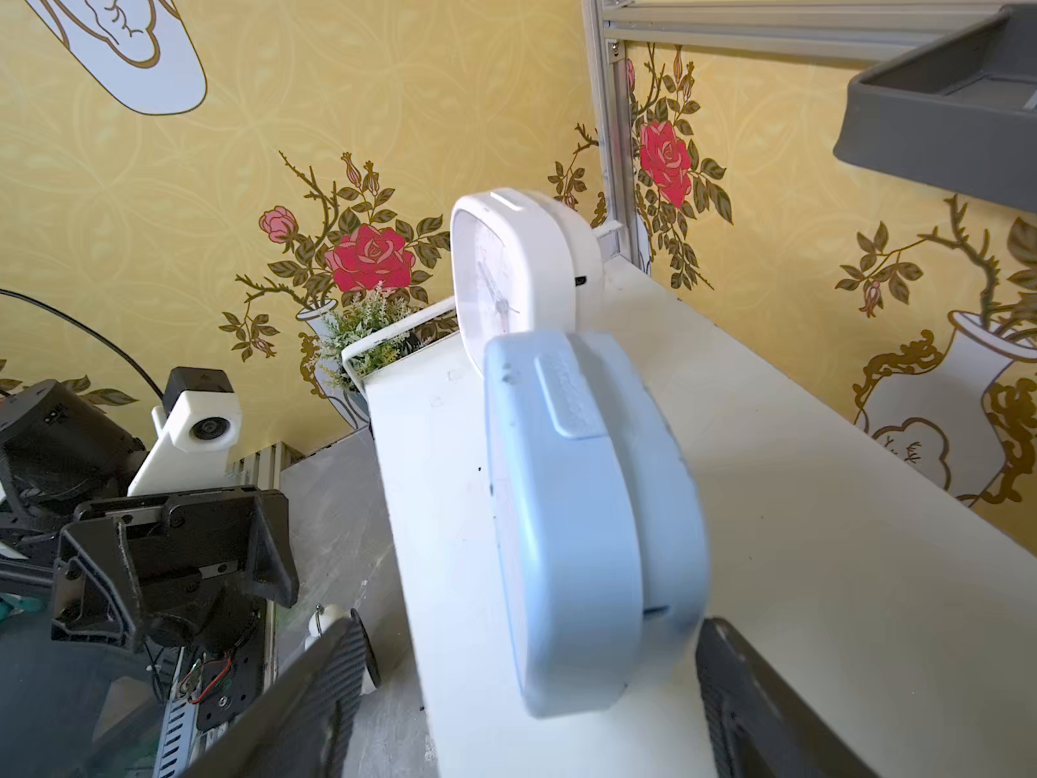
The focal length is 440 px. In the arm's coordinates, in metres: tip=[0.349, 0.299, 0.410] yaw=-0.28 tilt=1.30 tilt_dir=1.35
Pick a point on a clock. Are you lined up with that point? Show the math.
Clock: at (526, 255)
Going straight down, the gripper lands at: (523, 640)
Gap right in the picture ≈ 0.007 m
Gap up in the picture ≈ 0.125 m
Picture right, in the arm's axes = (cos(yaw), sin(yaw)) = (cos(-0.28), sin(-0.28)) = (0.961, -0.276)
Picture up, in the arm's axes = (-sin(yaw), cos(yaw)) = (0.276, 0.961)
Move = gap right × picture right + gap up × picture up = 0.007 × (0.961, -0.276) + 0.125 × (0.276, 0.961) = (0.041, 0.118) m
Target = tip + move = (0.349, 0.299) + (0.041, 0.118) = (0.390, 0.417) m
Length of the move = √(0.041² + 0.118²) = 0.125 m
Lined up (within 0.02 m)? 0.125 ≥ 0.02, so no
